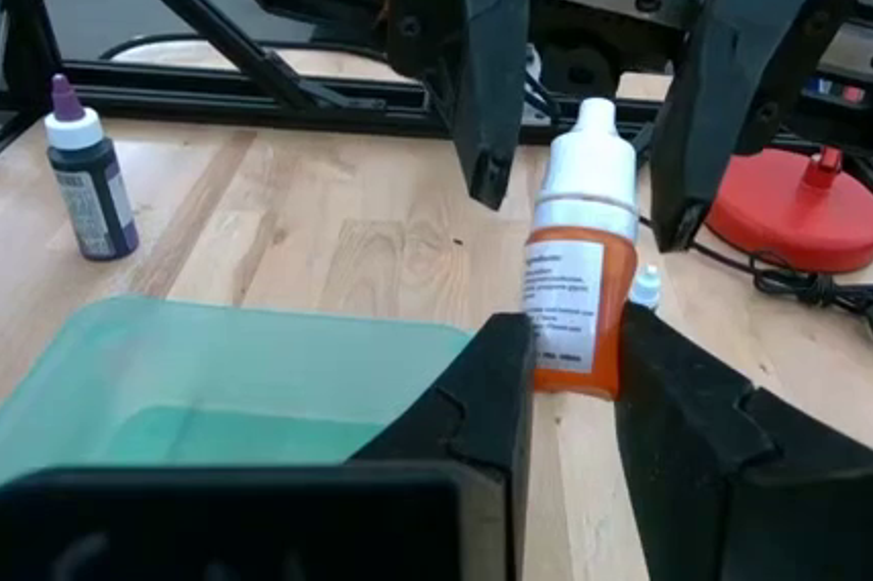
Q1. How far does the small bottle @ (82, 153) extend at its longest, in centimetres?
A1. Roughly 11.5 cm.

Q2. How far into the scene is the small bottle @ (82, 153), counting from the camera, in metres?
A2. 0.377 m or so.

